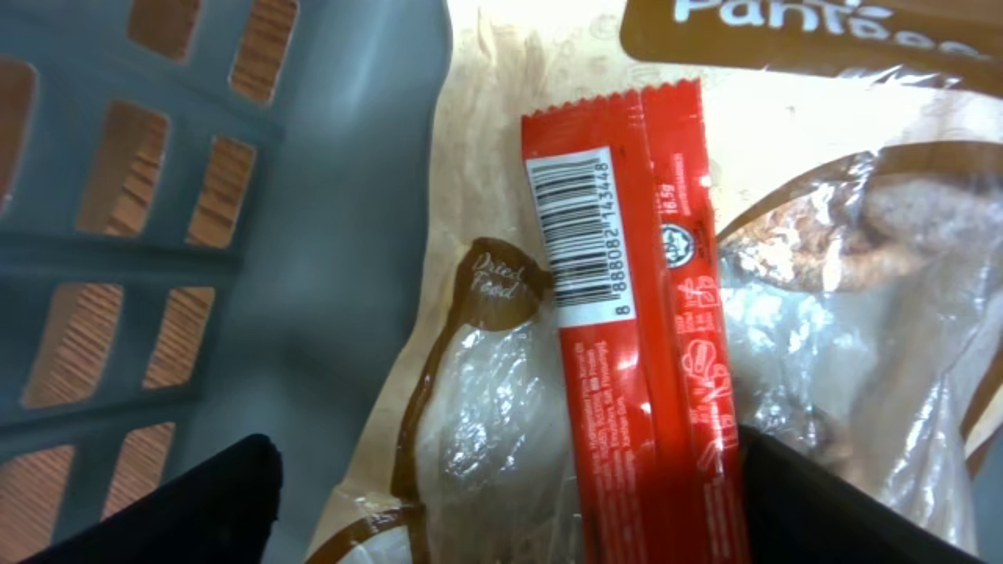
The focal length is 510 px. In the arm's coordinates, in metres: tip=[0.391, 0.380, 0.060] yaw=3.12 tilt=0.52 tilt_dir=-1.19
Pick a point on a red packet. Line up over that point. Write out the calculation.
Red packet: at (652, 524)
Going straight down, the gripper lands at: (505, 454)
Gap right in the picture ≈ 0.027 m
Gap up in the picture ≈ -0.006 m
Picture right, in the arm's axes = (cos(yaw), sin(yaw)) = (cos(3.12), sin(3.12)) = (-1.000, 0.022)
Picture up, in the arm's axes = (-sin(yaw), cos(yaw)) = (-0.022, -1.000)
Move = gap right × picture right + gap up × picture up = 0.027 × (-1.000, 0.022) + (-0.006) × (-0.022, -1.000) = (-0.027, 0.007) m
Target = tip + move = (0.391, 0.380) + (-0.027, 0.007) = (0.364, 0.387) m
Length of the move = √((-0.027)² + 0.007²) = 0.028 m
Lined up before the move (within 0.02 m)? 0.028 ≥ 0.02, so no
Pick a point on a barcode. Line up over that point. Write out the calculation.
Barcode: at (572, 180)
Going straight down, the gripper lands at: (505, 454)
Gap right in the picture ≈ 0.014 m
Gap up in the picture ≈ 0.050 m
Picture right, in the arm's axes = (cos(yaw), sin(yaw)) = (cos(3.12), sin(3.12)) = (-1.000, 0.022)
Picture up, in the arm's axes = (-sin(yaw), cos(yaw)) = (-0.022, -1.000)
Move = gap right × picture right + gap up × picture up = 0.014 × (-1.000, 0.022) + 0.050 × (-0.022, -1.000) = (-0.015, -0.050) m
Target = tip + move = (0.391, 0.380) + (-0.015, -0.050) = (0.376, 0.330) m
Length of the move = √((-0.015)² + (-0.050)²) = 0.052 m
Lined up before the move (within 0.02 m)? 0.052 ≥ 0.02, so no
